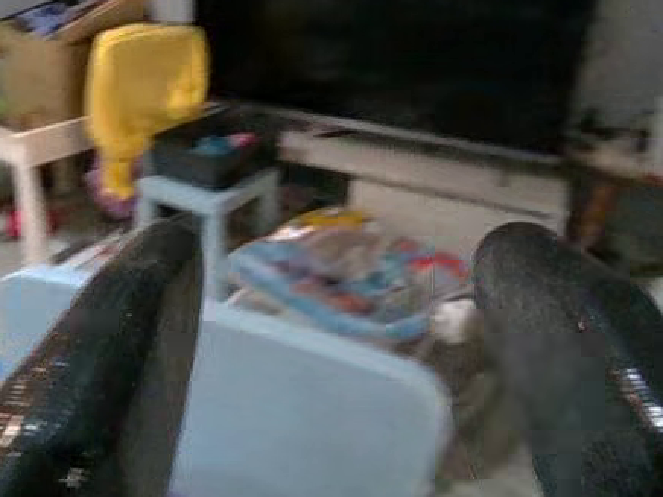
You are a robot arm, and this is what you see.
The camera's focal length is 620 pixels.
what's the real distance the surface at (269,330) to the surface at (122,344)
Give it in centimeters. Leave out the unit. 38
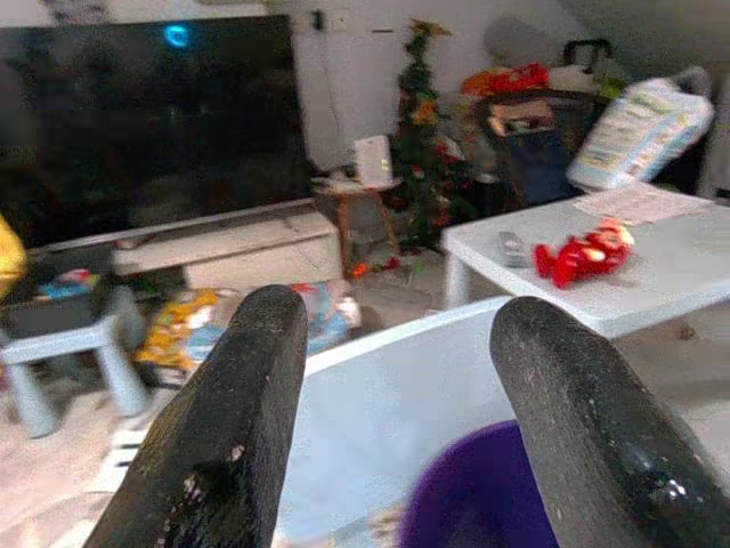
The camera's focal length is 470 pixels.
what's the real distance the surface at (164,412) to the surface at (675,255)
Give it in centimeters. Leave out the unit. 115
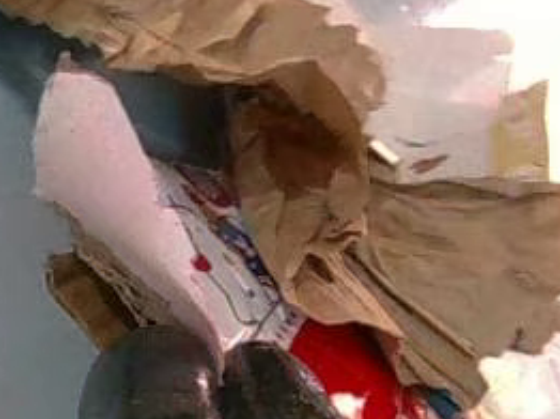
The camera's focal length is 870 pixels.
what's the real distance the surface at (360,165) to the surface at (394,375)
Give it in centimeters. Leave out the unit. 3
